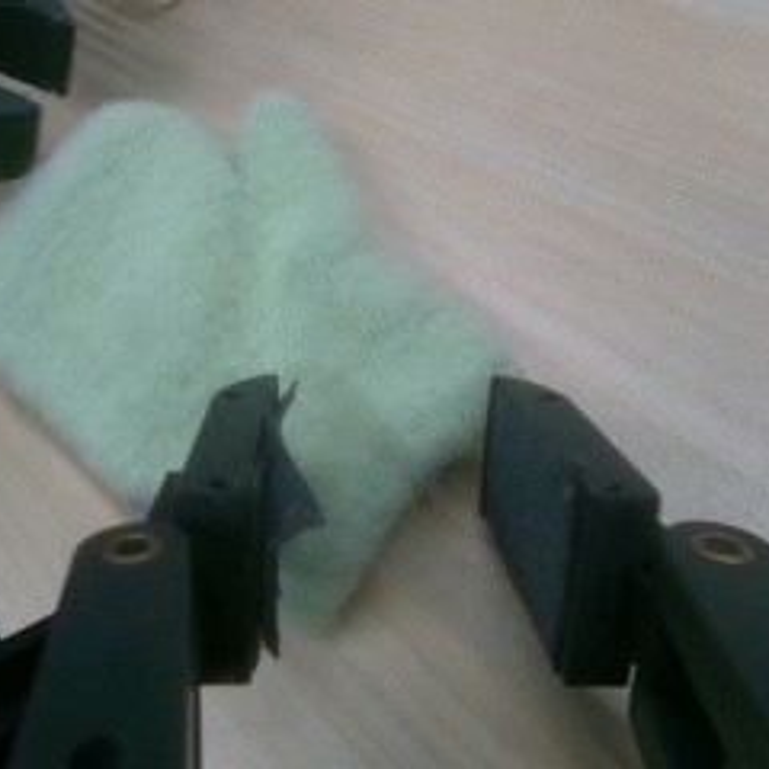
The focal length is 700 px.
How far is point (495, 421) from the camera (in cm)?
9.2
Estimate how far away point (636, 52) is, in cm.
14.7
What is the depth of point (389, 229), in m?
0.149
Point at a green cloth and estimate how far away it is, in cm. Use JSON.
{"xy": [181, 270], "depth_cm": 11.9}
